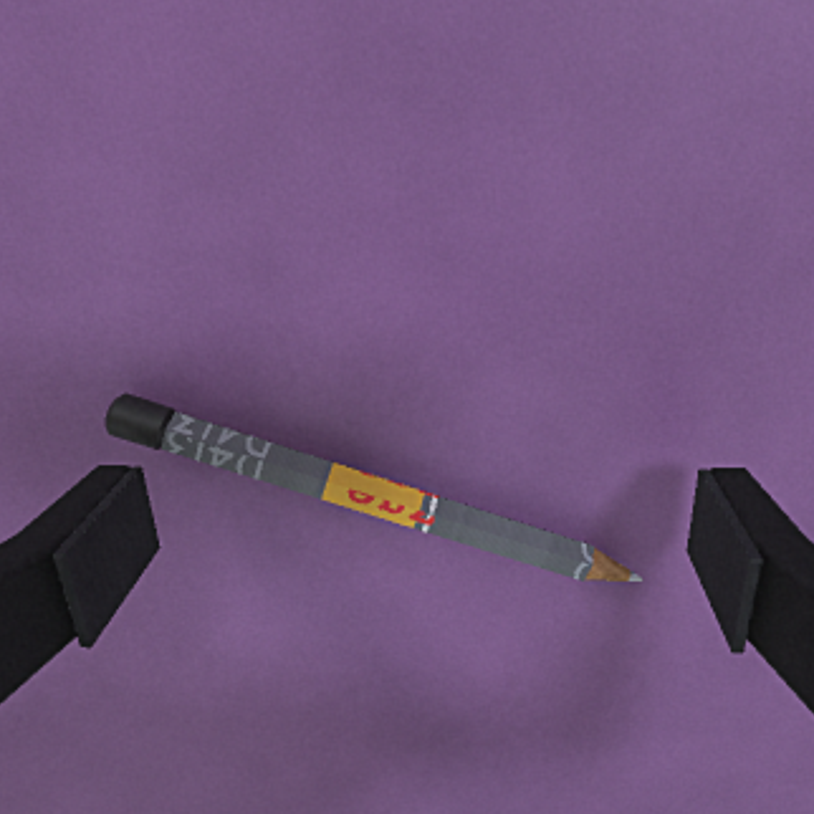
Q1. Quick one: lateral offset from the jaws to the pencil?
A1. Left: 0.012 metres

Q2. Quick one: lateral offset from the jaws to the surface at 484,302?
A2. Right: 0.011 metres

Q3. Quick one: lateral offset from the jaws to the surface at 640,807?
[1] right: 0.050 metres
[2] left: 0.050 metres
A3. [1] right: 0.050 metres

Q4. Measure how far the surface at 484,302 sits above or below the gripper's centerline in the wrist view.
[1] up: 0.032 metres
[2] down: 0.032 metres
A4. [1] up: 0.032 metres

Q5. How far is the surface at 640,807 from the tool's pointing line, up or down, in the wrist camera image?
[1] down: 0.096 metres
[2] up: 0.096 metres
A5. [1] down: 0.096 metres

